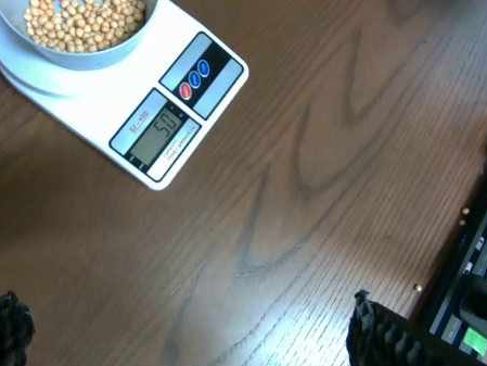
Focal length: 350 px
Where do I need to move, side to side and up and down, to be pointing at the scale at (142, 106)?
A) 1.7 inches left and 0.2 inches up B) 1.7 inches right and 0.2 inches up
A)
Quick one: gripper-relative move to the bowl at (79, 61), all three components?
A) 3.2 inches right, 1.9 inches up and 8.0 inches forward B) 3.2 inches left, 1.9 inches up and 8.0 inches forward C) 3.2 inches left, 1.9 inches down and 8.0 inches forward D) 3.2 inches right, 1.9 inches down and 8.0 inches forward
B)
Is the scale at (142, 106) beyond where the jaws end up after a 6.1 inches advance along their pointing direction?
A) Yes B) No
A)
